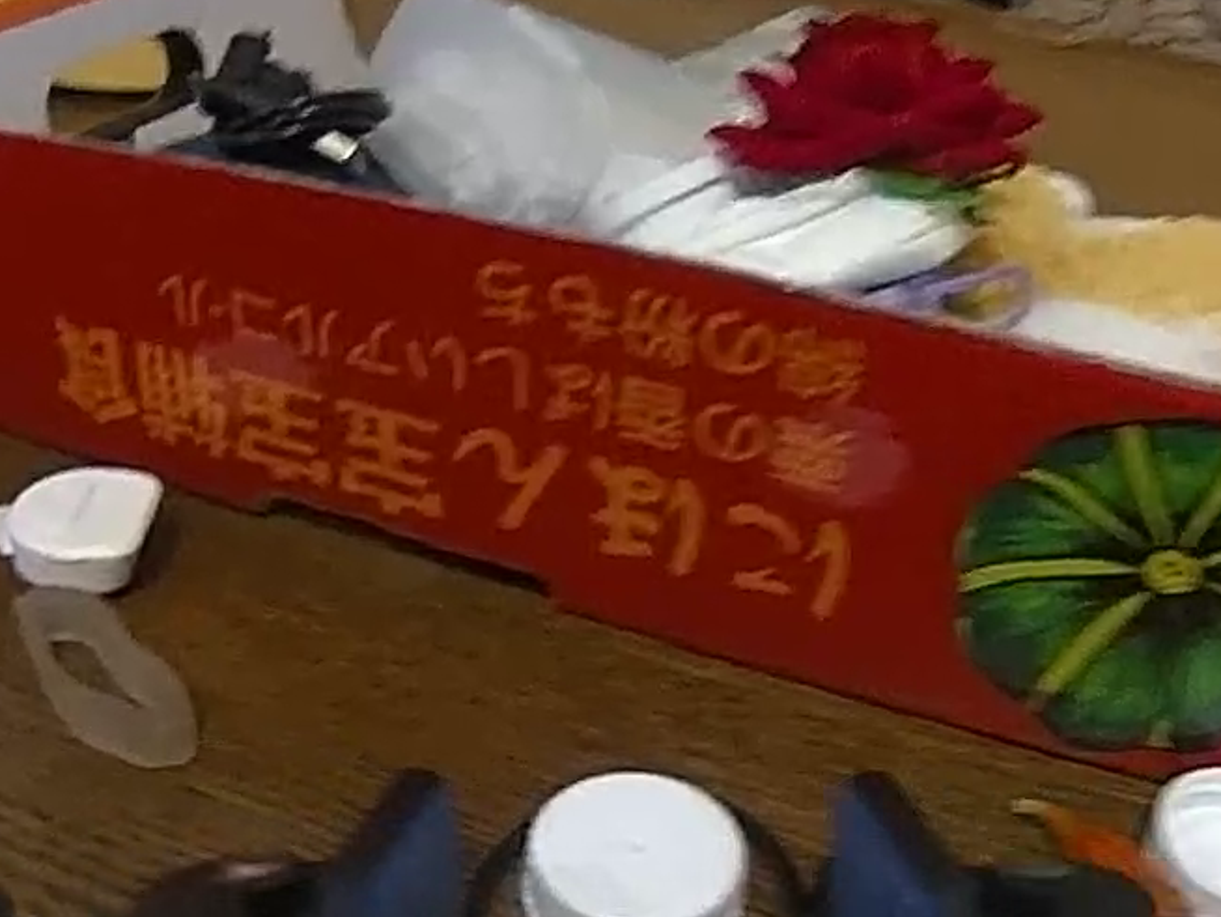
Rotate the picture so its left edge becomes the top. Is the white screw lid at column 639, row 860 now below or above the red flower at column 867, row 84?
above
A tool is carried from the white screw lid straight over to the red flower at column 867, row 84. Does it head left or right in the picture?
right
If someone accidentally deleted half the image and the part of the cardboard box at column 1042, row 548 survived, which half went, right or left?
left
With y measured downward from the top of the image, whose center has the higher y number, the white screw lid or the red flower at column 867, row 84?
the white screw lid
